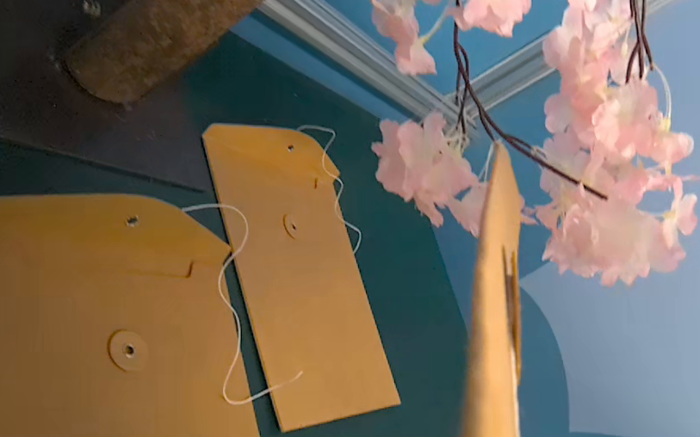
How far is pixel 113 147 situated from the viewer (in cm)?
42.2

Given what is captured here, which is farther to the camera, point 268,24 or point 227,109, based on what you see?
point 268,24

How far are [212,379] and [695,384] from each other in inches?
22.98

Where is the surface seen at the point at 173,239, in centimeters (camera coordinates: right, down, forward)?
(-10.7, 1.6, 40.4)

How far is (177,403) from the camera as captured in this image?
373 mm

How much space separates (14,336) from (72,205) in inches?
2.79

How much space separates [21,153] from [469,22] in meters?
0.261

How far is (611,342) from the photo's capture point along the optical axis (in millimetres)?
710

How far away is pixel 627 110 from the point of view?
12.81 inches

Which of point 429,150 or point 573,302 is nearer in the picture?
point 429,150

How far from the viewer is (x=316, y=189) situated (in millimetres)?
598

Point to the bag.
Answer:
(493,434)

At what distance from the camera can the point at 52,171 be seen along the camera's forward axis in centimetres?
38.2

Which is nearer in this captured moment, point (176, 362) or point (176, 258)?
point (176, 362)

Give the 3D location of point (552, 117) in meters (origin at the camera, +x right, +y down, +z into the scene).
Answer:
(0.137, -0.063, 0.377)

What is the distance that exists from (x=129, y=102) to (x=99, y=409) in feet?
0.668

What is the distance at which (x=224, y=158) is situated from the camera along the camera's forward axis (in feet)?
1.654

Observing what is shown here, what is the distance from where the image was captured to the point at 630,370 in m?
0.693
